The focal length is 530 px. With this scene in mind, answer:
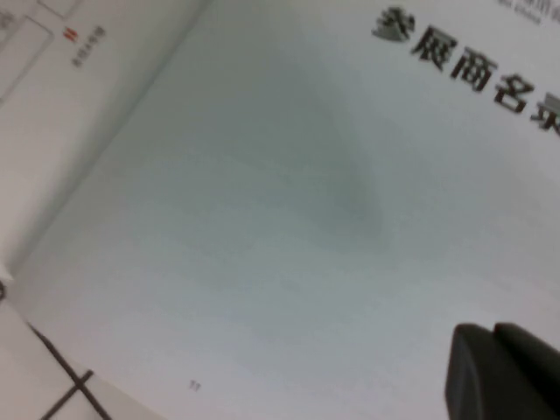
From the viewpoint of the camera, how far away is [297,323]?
0.176m

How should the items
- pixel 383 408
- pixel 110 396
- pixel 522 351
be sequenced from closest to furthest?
pixel 522 351
pixel 383 408
pixel 110 396

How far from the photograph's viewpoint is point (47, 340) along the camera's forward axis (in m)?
0.203

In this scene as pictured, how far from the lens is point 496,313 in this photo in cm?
17.0

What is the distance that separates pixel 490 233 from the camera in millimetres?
177

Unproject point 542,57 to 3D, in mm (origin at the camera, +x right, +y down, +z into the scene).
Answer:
(94, -59, 191)

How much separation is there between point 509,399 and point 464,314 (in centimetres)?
8.9

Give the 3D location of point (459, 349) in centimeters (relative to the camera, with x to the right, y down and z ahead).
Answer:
(3.8, 2.7, 11.2)

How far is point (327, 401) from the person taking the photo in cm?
17.0

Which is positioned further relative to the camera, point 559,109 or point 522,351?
point 559,109

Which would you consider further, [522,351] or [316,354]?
[316,354]

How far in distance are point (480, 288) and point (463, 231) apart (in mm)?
19

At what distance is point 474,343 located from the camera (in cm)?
10.5

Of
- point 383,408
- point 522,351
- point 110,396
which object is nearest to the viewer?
point 522,351

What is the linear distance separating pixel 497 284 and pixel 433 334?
0.086 ft

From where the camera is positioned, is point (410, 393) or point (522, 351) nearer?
point (522, 351)

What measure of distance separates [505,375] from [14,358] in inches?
7.11

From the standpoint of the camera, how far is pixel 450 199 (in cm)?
18.2

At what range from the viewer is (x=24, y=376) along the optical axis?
0.202 metres

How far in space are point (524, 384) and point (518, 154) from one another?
0.114 metres

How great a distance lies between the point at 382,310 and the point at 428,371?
0.076ft

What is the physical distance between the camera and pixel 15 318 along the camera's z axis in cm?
20.8

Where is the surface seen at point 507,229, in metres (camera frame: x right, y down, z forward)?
(0.076, 0.003, 0.177)
